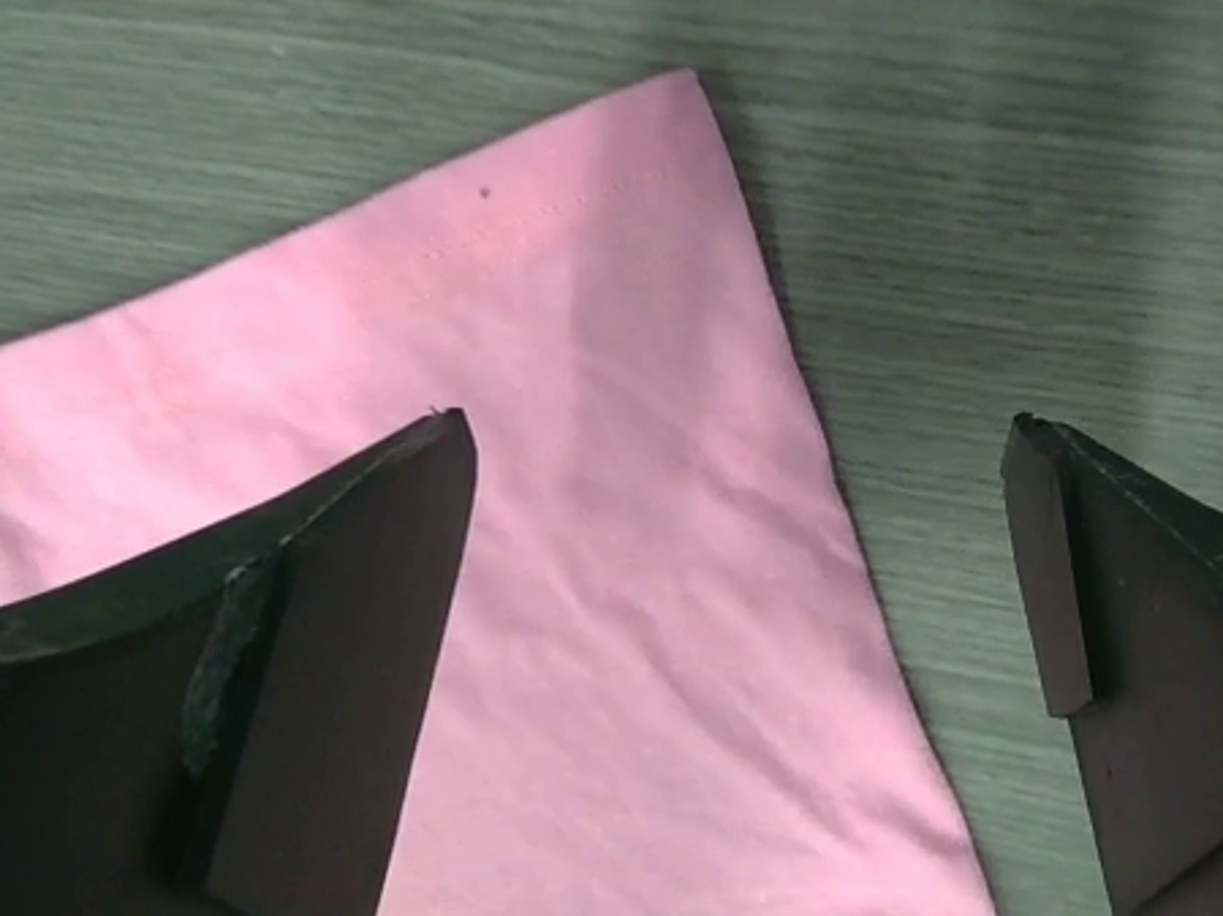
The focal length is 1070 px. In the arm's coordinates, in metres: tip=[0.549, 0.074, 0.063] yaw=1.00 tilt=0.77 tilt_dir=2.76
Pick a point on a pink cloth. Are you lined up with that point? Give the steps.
Pink cloth: pixel (680, 767)
Going straight down, the gripper lands at: (782, 388)
Gap right in the image ~ -0.019 m
Gap up in the image ~ -0.075 m
Image right, in the arm's axes = (cos(yaw), sin(yaw)) = (cos(1.00), sin(1.00)) = (0.540, 0.841)
Image up, in the arm's axes = (-sin(yaw), cos(yaw)) = (-0.841, 0.540)
Move = gap right * image right + gap up * image up = -0.019 * (0.540, 0.841) + (-0.075) * (-0.841, 0.540) = (0.053, -0.056) m
Goal = tip + move = (0.549, 0.074) + (0.053, -0.056) = (0.602, 0.018) m
Distance to move = sqrt(0.053**2 + (-0.056)**2) = 0.077 m
Lined up (within 0.02 m)? 0.077 >= 0.02, so no
